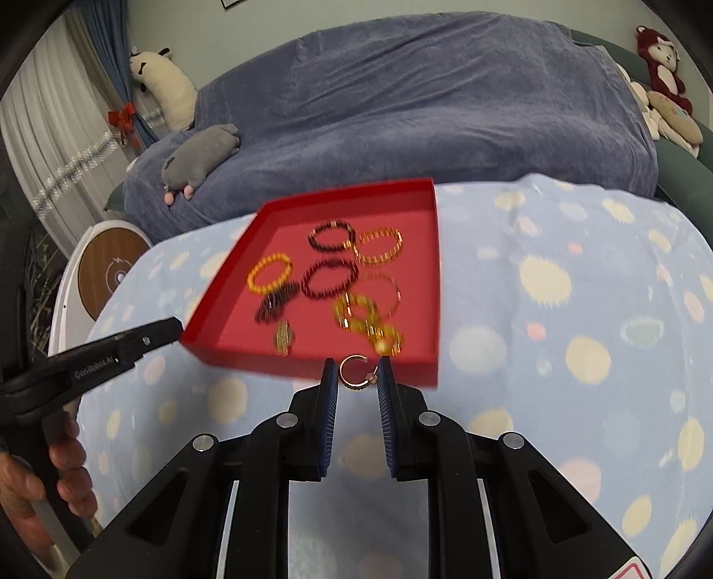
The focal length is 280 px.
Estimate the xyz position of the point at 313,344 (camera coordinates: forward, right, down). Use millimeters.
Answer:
(250, -41, 42)

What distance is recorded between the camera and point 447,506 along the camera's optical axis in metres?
0.046

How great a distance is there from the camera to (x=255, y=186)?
2.785ft

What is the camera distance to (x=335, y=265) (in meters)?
0.315

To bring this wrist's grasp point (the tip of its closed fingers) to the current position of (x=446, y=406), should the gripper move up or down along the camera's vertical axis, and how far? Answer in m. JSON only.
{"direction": "down", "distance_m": 0.042}

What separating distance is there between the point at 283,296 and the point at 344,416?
151mm

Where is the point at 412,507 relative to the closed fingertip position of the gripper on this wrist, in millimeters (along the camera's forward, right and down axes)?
(13, 35, 100)

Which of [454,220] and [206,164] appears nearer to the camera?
[454,220]

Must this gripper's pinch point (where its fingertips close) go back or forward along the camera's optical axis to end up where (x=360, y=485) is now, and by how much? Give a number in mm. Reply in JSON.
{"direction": "forward", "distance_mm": 32}

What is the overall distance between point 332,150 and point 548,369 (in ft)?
2.703

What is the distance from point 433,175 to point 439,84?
19.08 inches

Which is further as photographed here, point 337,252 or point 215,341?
point 337,252

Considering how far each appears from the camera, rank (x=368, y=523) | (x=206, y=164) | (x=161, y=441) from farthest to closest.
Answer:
(x=206, y=164) → (x=161, y=441) → (x=368, y=523)

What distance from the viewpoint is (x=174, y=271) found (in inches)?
17.29

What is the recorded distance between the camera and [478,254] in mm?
272

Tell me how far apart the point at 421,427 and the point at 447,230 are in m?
0.277

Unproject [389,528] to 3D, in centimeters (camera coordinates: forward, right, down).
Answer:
(13.5, 2.1, 15.1)

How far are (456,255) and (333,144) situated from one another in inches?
27.54

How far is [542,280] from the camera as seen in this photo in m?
0.228

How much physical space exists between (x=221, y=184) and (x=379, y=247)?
87.7 centimetres

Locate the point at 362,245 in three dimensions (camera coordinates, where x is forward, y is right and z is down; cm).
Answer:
(32.7, 0.6, -6.5)

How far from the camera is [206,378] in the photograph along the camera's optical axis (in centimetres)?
25.5

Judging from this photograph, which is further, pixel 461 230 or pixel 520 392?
pixel 461 230

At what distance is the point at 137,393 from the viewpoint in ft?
0.867

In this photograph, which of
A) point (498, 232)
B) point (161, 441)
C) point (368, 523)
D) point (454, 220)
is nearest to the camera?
point (368, 523)

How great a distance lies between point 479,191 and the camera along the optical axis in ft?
1.155

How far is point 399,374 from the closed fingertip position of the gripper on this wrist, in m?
0.062
